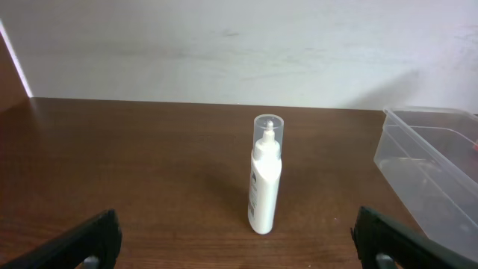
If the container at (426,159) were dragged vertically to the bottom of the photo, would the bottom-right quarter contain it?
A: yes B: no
A

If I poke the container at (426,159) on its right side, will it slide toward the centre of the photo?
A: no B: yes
B

